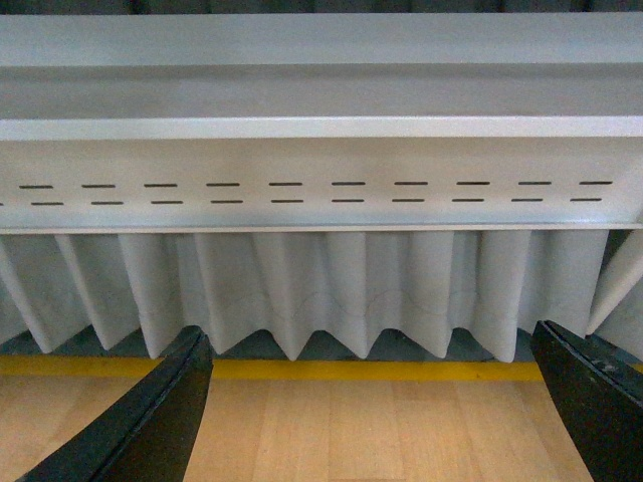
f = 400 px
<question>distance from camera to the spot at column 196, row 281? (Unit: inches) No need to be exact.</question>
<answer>It's roughly 30 in from the lens.</answer>
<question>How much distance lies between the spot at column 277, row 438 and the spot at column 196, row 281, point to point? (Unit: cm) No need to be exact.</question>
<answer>Straight line: 32 cm.</answer>
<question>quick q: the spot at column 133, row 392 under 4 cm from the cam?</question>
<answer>nope</answer>
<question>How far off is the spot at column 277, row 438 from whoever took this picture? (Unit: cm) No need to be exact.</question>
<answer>Roughly 68 cm.</answer>
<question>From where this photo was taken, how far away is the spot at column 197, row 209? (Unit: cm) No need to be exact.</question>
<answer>The spot at column 197, row 209 sits about 64 cm away.</answer>
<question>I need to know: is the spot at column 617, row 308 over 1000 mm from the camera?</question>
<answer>nope</answer>
